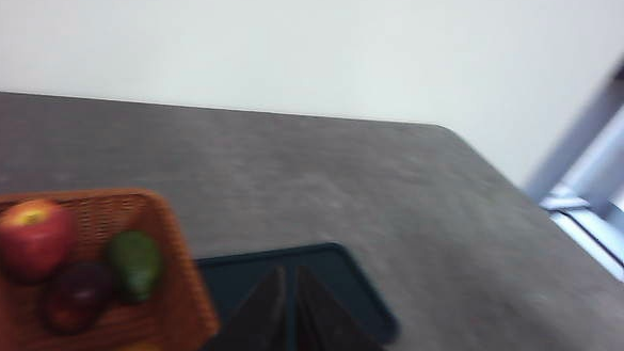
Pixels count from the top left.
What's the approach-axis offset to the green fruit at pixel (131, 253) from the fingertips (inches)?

About 12.5 in.

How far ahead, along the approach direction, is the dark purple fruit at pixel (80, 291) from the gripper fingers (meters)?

About 0.257 m.

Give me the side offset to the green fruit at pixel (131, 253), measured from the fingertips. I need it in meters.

0.160 m left.

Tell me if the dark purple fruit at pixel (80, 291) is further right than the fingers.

No.

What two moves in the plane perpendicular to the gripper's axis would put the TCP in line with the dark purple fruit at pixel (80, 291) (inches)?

7.3 in left, 7.3 in down.

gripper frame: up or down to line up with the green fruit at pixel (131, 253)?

Down.

